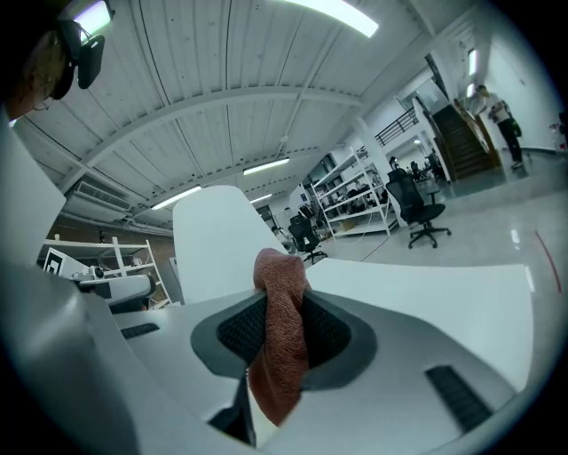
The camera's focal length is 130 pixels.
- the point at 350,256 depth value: 2.5m
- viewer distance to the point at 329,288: 0.4m
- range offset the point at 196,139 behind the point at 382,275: 1.4m
